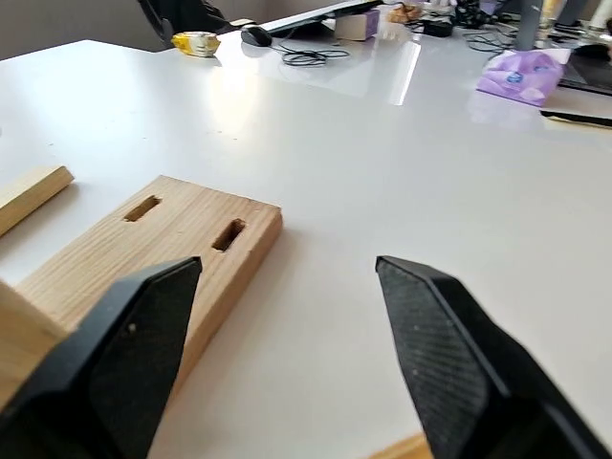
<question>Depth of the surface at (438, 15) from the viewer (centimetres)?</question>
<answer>It's roughly 97.0 cm from the lens.</answer>
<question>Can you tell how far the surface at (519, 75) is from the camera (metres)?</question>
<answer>Its depth is about 0.502 m.</answer>
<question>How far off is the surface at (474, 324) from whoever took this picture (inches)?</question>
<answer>About 2.3 in from the camera.</answer>
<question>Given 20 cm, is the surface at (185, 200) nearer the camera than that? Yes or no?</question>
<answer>no</answer>
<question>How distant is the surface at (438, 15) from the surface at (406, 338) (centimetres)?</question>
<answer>Estimated: 127.4 cm.</answer>
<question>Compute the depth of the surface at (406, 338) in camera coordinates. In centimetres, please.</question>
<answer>Roughly 8.0 cm.</answer>
